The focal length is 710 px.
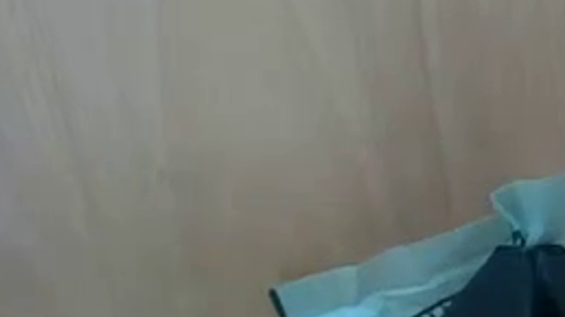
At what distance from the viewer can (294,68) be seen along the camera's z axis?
10.1 cm

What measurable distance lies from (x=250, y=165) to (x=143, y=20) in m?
0.025

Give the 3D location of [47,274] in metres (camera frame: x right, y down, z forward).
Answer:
(-0.033, 0.017, 0.114)

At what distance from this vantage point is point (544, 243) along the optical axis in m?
0.095

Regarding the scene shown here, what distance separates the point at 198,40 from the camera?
104mm

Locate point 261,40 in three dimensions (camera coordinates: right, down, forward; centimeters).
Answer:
(-0.2, -1.6, 10.2)

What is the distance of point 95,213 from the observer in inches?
4.37

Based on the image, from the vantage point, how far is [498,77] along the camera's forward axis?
0.309 feet

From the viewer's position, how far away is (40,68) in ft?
0.362

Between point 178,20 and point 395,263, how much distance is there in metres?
0.046

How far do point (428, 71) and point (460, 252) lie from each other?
0.026 m

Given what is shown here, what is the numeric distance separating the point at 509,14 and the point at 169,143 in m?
0.051

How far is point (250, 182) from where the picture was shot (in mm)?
105

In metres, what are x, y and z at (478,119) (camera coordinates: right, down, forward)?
(0.027, -0.005, 0.096)

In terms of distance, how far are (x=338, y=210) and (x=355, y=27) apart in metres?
0.026

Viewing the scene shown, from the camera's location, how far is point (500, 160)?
0.313ft

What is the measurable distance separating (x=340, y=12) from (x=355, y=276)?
0.123 ft

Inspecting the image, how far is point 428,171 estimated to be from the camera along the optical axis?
9.8 cm
